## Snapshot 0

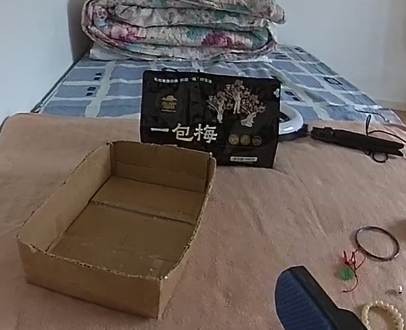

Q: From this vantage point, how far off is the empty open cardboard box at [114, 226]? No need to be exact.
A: In camera coordinates, the empty open cardboard box at [114, 226] has a depth of 47 cm.
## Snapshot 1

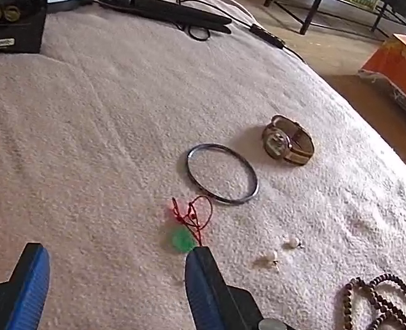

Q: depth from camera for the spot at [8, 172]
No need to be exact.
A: The spot at [8, 172] has a depth from the camera of 25 cm.
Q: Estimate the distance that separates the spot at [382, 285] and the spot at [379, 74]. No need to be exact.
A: The segment joining the spot at [382, 285] and the spot at [379, 74] has a length of 159 cm.
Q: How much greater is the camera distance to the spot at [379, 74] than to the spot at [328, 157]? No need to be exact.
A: Depth-wise, the spot at [379, 74] exceeds the spot at [328, 157] by 122 cm.
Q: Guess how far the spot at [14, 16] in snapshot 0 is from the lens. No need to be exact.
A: Looking through the camera, the spot at [14, 16] in snapshot 0 is about 72 cm away.
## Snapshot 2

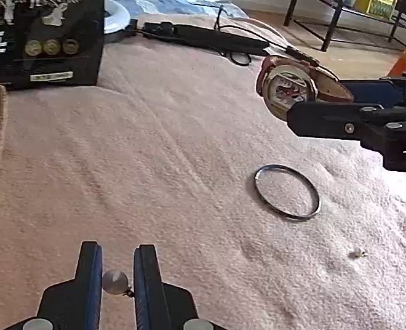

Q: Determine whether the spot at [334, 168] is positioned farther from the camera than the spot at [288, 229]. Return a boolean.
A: true
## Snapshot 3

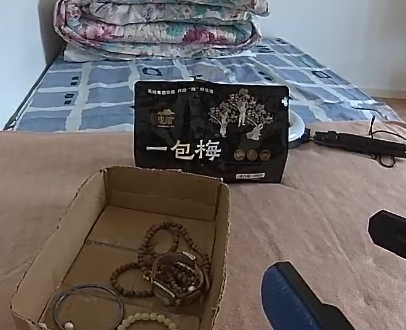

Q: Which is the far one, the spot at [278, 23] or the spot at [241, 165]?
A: Of the two, the spot at [278, 23] and the spot at [241, 165], the farther is the spot at [278, 23].
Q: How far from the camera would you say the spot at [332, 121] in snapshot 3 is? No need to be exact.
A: The distance between the lens and the spot at [332, 121] in snapshot 3 is 83 cm.
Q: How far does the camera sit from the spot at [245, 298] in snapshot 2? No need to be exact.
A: The z-distance from the camera to the spot at [245, 298] in snapshot 2 is 25 cm.
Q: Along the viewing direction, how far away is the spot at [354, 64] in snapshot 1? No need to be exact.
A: The camera sees the spot at [354, 64] in snapshot 1 at a depth of 191 cm.
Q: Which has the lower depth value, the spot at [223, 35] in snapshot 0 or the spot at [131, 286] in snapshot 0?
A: In the comparison between the spot at [223, 35] in snapshot 0 and the spot at [131, 286] in snapshot 0, the closer to the camera is the spot at [131, 286] in snapshot 0.
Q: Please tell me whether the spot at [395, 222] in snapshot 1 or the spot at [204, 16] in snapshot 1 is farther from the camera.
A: Of the spot at [395, 222] in snapshot 1 and the spot at [204, 16] in snapshot 1, the more distant from the viewpoint is the spot at [204, 16] in snapshot 1.
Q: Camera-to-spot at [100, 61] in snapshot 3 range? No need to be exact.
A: The range from the camera to the spot at [100, 61] in snapshot 3 is 121 cm.
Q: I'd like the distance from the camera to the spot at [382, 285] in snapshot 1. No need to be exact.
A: The distance from the camera to the spot at [382, 285] in snapshot 1 is 33 cm.
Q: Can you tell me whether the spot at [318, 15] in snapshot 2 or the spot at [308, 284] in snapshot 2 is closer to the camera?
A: Looking at the spot at [318, 15] in snapshot 2 and the spot at [308, 284] in snapshot 2, the camera sits closer to the spot at [308, 284] in snapshot 2.
